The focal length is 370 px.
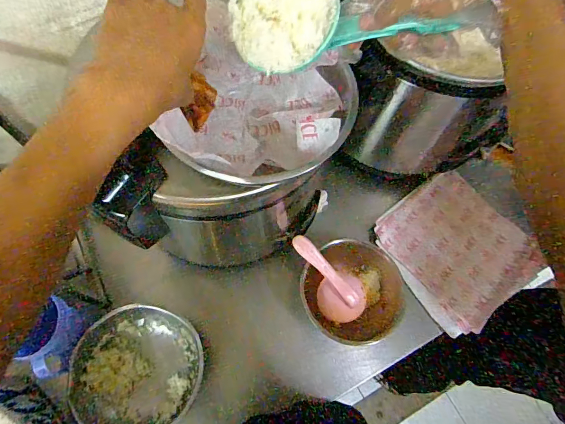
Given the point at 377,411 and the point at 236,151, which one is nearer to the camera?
the point at 236,151

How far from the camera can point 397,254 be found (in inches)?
31.12

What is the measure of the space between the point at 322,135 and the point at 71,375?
0.571m

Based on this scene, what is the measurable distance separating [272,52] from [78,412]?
0.635 meters

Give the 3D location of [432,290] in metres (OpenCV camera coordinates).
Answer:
(0.314, 0.164, 0.777)

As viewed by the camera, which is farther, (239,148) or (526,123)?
(526,123)

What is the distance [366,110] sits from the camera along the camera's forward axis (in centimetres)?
77.8

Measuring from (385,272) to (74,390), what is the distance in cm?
60.0

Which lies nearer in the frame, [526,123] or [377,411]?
[526,123]

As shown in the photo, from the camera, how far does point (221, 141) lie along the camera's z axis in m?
0.434

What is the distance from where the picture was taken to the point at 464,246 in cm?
81.3

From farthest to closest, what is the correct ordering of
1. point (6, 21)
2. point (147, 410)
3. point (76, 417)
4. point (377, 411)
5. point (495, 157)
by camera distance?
point (377, 411) → point (495, 157) → point (147, 410) → point (76, 417) → point (6, 21)

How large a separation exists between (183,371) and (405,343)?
442mm

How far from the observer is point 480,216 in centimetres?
83.4

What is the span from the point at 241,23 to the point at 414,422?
166.8 cm

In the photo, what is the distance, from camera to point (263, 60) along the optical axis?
318 millimetres

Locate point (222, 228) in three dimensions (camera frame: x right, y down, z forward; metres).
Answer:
(-0.113, 0.031, 0.685)

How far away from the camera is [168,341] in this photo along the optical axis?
2.247 ft

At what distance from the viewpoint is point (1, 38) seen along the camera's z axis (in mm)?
533

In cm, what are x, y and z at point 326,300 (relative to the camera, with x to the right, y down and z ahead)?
(8.4, 17.0, 70.6)

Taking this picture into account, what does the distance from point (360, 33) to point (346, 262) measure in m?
0.490

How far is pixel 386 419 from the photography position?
149.3 cm

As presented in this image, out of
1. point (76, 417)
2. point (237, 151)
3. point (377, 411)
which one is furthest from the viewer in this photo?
point (377, 411)
